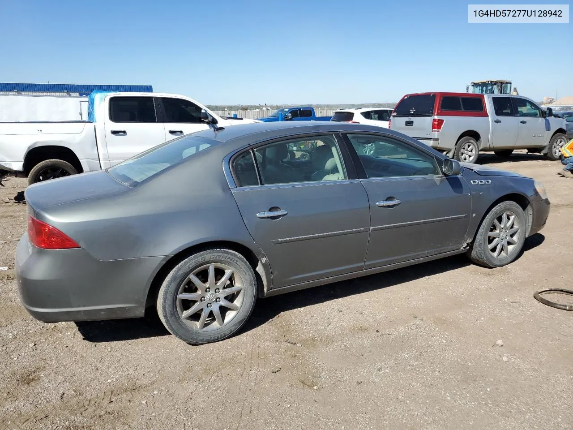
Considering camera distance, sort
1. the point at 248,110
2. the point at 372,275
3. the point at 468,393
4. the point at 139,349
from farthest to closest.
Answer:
1. the point at 248,110
2. the point at 372,275
3. the point at 139,349
4. the point at 468,393

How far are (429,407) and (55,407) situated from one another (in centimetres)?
214

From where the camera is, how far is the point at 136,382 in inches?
111

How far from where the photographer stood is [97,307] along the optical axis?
9.72 feet

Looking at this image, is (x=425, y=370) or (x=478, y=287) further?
(x=478, y=287)

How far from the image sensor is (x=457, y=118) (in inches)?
456

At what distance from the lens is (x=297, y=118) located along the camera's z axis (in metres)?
20.9

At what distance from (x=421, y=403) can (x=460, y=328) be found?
40.8 inches

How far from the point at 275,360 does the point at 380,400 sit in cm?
76

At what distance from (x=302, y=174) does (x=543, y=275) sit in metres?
2.77

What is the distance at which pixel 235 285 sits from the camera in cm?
330

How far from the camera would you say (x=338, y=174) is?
12.3ft

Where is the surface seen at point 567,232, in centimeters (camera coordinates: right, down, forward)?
(376, 24, 602)

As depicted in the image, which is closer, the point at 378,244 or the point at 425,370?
the point at 425,370

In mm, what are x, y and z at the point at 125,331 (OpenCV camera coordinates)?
(-1232, 889, 3443)

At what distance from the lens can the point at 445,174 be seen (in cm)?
421

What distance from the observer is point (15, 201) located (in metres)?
8.18

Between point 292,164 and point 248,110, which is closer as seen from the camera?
point 292,164

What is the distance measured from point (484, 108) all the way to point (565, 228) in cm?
686

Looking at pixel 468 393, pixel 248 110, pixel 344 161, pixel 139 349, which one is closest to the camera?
pixel 468 393

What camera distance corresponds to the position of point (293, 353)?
314 cm

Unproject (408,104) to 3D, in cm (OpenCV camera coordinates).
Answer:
(332, -300, 1224)

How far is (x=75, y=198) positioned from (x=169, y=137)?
18.3ft
